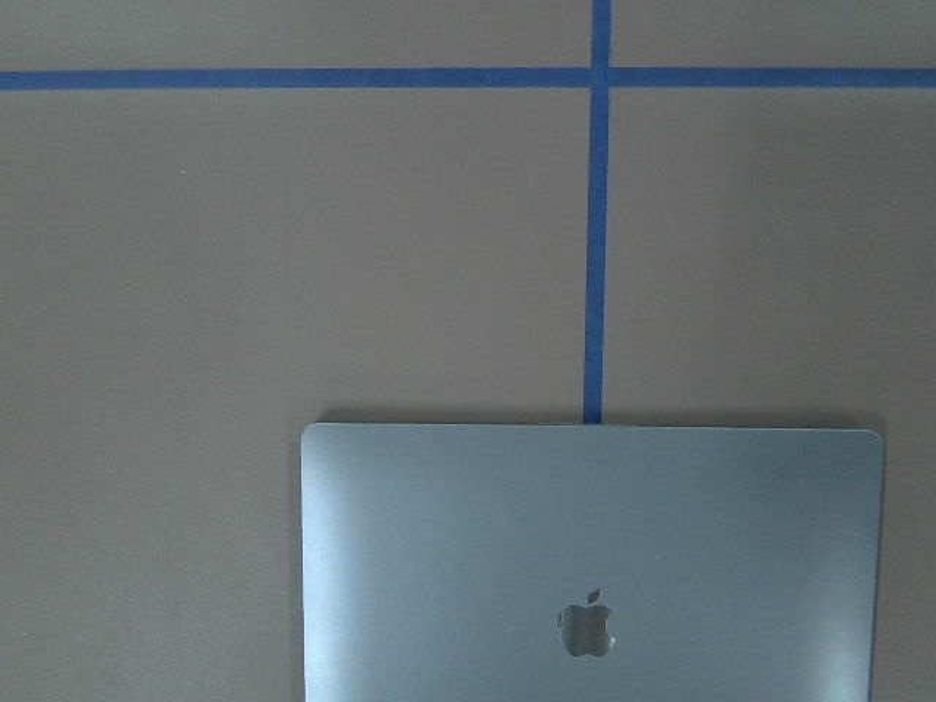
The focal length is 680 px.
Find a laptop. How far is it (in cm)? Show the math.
Location: (499, 562)
Endpoints: (303, 563), (876, 563)
Apparent size = 876 − 303 = 573 px
True size ≈ 30.1 cm
Depth = focal length × true size / apparent size = 680 × 30.1 / 573 = 35.7 cm
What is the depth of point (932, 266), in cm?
34.4
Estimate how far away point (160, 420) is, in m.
0.371
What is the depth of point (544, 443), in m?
0.354
